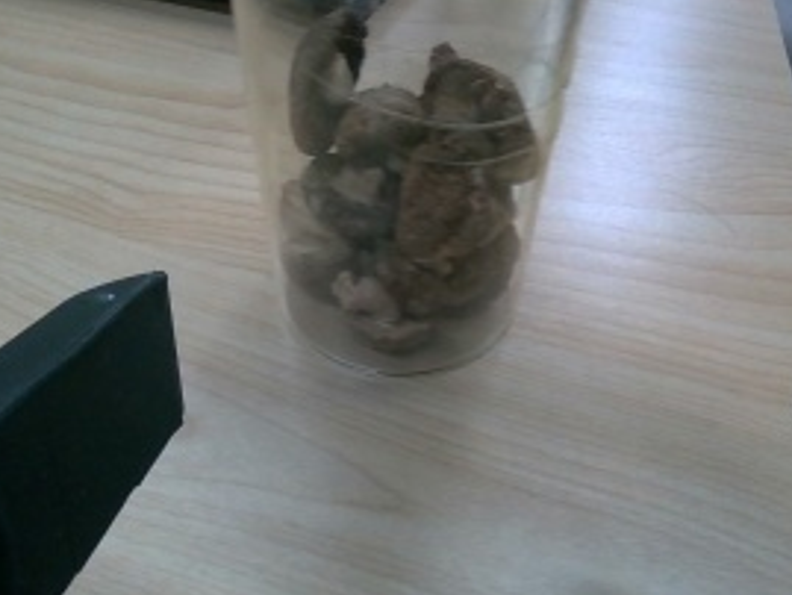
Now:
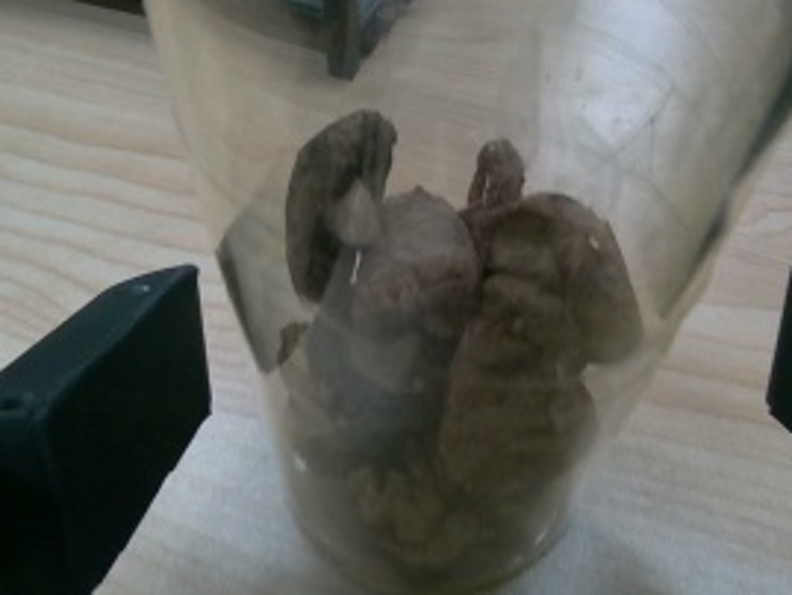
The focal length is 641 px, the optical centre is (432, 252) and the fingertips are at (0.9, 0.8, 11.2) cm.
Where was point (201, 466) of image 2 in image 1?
[215, 300]
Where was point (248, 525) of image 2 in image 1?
[256, 336]
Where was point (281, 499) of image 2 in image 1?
[282, 321]
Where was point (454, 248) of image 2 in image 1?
[407, 102]
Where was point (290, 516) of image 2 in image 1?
[289, 332]
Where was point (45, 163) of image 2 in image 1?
[88, 105]
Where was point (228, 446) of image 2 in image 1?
[239, 287]
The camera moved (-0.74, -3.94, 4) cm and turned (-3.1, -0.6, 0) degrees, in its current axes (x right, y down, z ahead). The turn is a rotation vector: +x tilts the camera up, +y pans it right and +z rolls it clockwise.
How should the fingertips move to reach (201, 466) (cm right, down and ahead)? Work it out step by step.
In image 1: (215, 300)
Lens distortion: small
With the camera's turn undone = (215, 300) rotated by (3.1, 0.6, 0) degrees = (223, 265)
Shift in y = 265 − 466 = -201 px
Pixels from centre = 265 − 252 = 13 px
Depth = (focal length × move down − pixels from centre × move ahead) / shift = (641 × (-3.94) − 13 × 4) / (-201) = (-2525.54 − 52) / (-201) = -2577.54 / (-201) = 12.8 cm
Right of the camera = (x − centre x) × depth / focal length = (201 − 432) × 12.8 / 641 = -4.6 cm
Down from the camera = (y − centre y) × depth / focal length = (466 − 252) × 12.8 / 641 = 4.3 cm
From the fingertips = (right, down, depth) − fingertips = (-4.6, 4.3, 12.8) − (0.9, 0.8, 11.2) = (-5.5, 3.5, 1.6) cm
Would the fingertips close on that exact spot? no
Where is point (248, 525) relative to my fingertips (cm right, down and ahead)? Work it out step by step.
In image 1: (256, 336)
Lens distortion: small
With the camera's turn undone = (256, 336) rotated by (3.1, 0.6, 0) degrees = (264, 301)
Shift in y = 301 − 525 = -224 px
Pixels from centre = 301 − 252 = 49 px
Depth = (focal length × move down − pixels from centre × move ahead) / shift = (641 × (-3.94) − 49 × 4) / (-224) = (-2525.54 − 196) / (-224) = -2721.54 / (-224) = 12.1 cm
Right of the camera = (x − centre x) × depth / focal length = (248 − 432) × 12.1 / 641 = -3.5 cm
Down from the camera = (y − centre y) × depth / focal length = (525 − 252) × 12.1 / 641 = 5.2 cm
From the fingertips = (right, down, depth) − fingertips = (-3.5, 5.2, 12.1) − (0.9, 0.8, 11.2) = (-4.4, 4.4, 0.9) cm
Would the fingertips close on that exact spot? no
